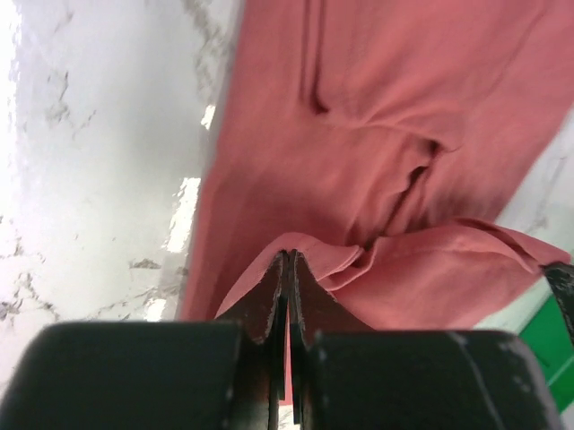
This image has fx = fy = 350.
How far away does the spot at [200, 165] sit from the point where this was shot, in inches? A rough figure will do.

6 inches.

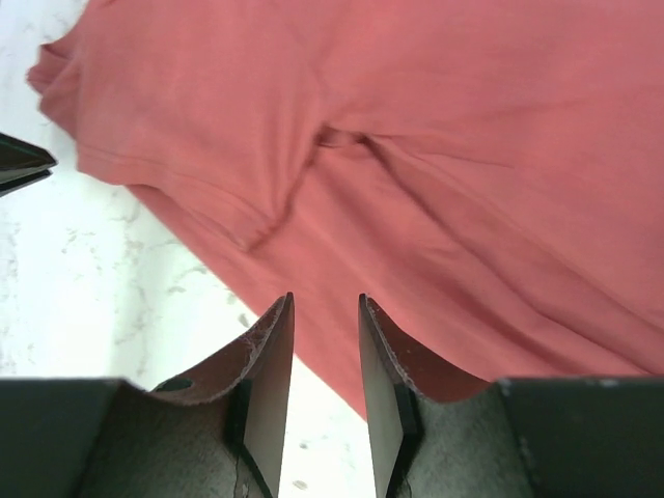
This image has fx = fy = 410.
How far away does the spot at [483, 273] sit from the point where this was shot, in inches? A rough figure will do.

8 inches.

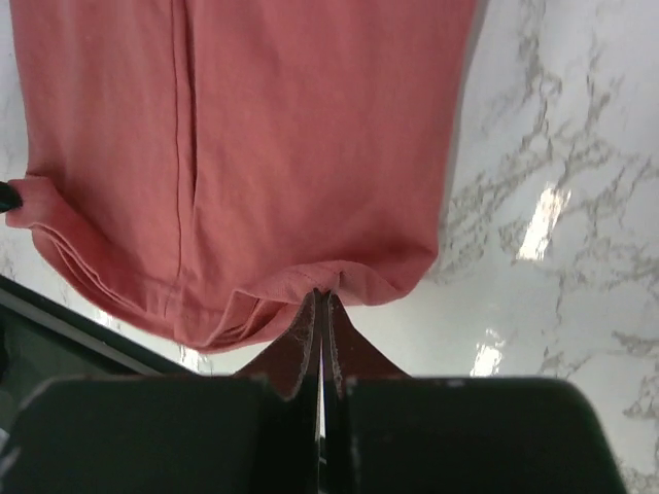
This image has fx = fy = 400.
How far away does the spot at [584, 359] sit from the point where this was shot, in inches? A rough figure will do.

6 inches.

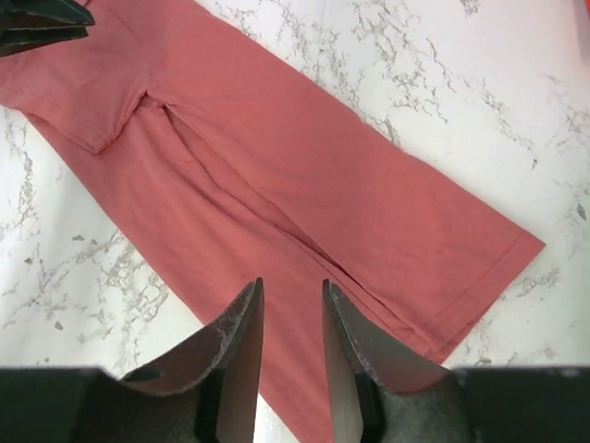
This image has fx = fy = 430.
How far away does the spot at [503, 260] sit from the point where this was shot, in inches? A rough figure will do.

13 inches.

